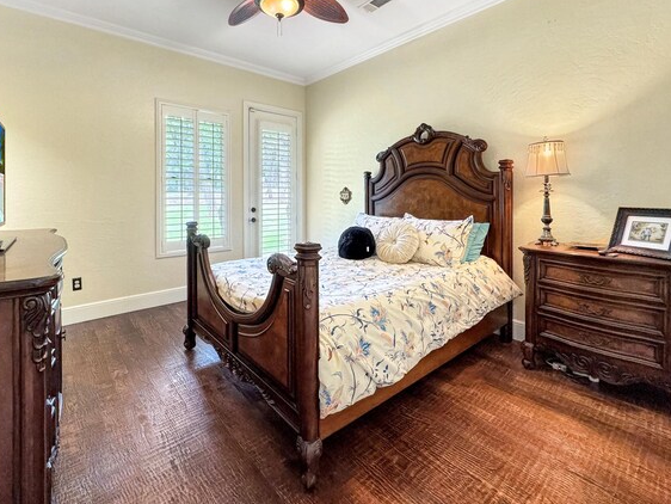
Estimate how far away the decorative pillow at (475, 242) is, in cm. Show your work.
Edge pixels: (482, 222), (468, 262)
True size ≈ 34.9 cm
Size in the image = √((482 − 468)² + (262 − 222)²) = 42 px
Focal length ≈ 340 px
Depth = focal length × true size / size in the image = 340 × 34.9 / 42 = 282.5 cm
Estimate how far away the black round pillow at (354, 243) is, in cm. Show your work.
Edge pixels: (337, 243), (375, 244)
True size ≈ 34.1 cm
Size in the image = √((375 − 337)² + (244 − 243)²) = 38 px
Depth = focal length × true size / size in the image = 340 × 34.1 / 38 = 305.1 cm
